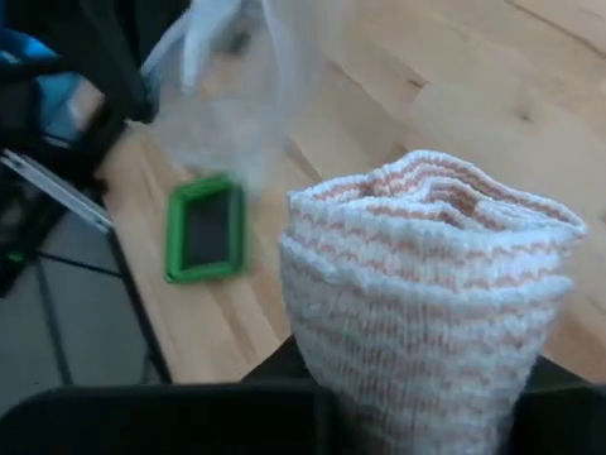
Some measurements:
Given the point at (216,219) and the point at (80,127), the farther one from the lens is the point at (80,127).
The segment joining the point at (255,298) and the point at (216,219) has a length of 0.103 metres.
For the point at (354,68) versus the point at (29,302), the deeper object is the point at (29,302).
Between the point at (29,302) and the point at (41,163), the distance is 2.014 metres.
